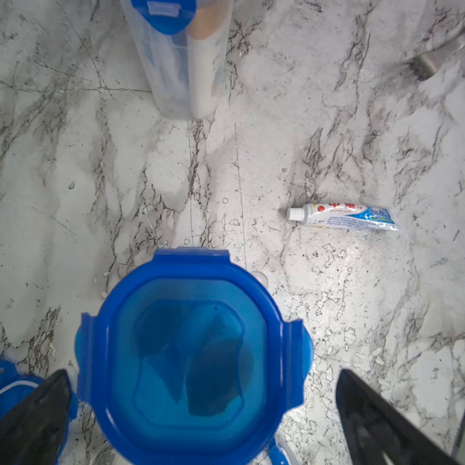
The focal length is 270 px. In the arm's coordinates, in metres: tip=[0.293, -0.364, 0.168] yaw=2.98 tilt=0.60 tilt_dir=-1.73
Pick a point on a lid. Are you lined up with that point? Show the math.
Lid: at (194, 361)
Spot straight below the gripper: (197, 373)
Gap right in the image ~ -0.001 m
Gap up in the image ~ 0.004 m
Image right, in the arm's axes = (cos(yaw), sin(yaw)) = (cos(2.98), sin(2.98)) = (-0.987, 0.161)
Image up, in the arm's axes = (-sin(yaw), cos(yaw)) = (-0.161, -0.987)
Move = gap right * image right + gap up * image up = -0.001 * (-0.987, 0.161) + 0.004 * (-0.161, -0.987) = (0.000, -0.004) m
Goal = tip + move = (0.293, -0.364) + (0.000, -0.004) = (0.293, -0.368) m
Distance to move = sqrt(0.000**2 + (-0.004)**2) = 0.004 m
Lined up (within 0.02 m)? 0.004 < 0.02, so yes
